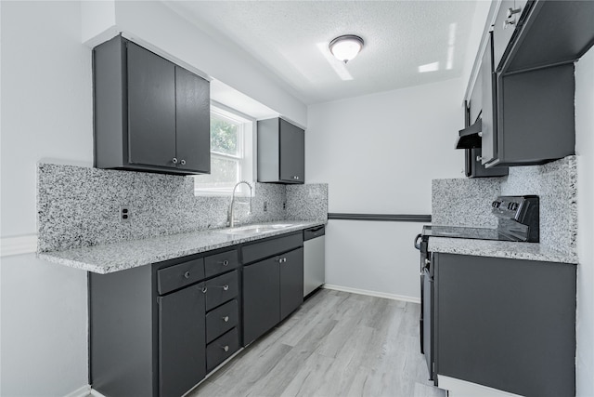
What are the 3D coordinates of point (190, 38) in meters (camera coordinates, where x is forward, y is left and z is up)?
(2.01, 0.77, 1.16)

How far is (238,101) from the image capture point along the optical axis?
2770 mm

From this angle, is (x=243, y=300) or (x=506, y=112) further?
(x=243, y=300)

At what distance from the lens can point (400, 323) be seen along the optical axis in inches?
104

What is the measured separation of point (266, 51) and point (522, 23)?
6.32 ft

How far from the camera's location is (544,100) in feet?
4.54

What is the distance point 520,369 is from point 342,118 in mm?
2978

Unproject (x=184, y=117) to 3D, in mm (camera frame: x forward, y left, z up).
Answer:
(1996, 811, 580)

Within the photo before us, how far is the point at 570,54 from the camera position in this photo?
1.25 meters

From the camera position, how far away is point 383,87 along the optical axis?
10.7ft

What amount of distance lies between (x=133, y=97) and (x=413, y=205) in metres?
2.89

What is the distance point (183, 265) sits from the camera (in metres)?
1.57

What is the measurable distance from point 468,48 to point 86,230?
317 centimetres

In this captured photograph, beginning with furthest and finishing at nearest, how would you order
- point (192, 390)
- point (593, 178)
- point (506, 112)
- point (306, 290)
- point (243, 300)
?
point (306, 290)
point (243, 300)
point (192, 390)
point (506, 112)
point (593, 178)

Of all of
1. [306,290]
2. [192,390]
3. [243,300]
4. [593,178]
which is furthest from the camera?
[306,290]

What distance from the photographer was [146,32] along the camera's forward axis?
1713 millimetres

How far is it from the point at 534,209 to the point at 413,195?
1527mm

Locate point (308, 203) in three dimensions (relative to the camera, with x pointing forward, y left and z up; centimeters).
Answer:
(379, -16, -6)

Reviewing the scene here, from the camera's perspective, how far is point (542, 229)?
5.41 feet

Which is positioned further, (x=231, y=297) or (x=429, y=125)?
(x=429, y=125)

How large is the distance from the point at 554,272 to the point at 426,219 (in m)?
1.80

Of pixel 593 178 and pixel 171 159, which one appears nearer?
pixel 593 178

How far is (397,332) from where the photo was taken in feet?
8.09
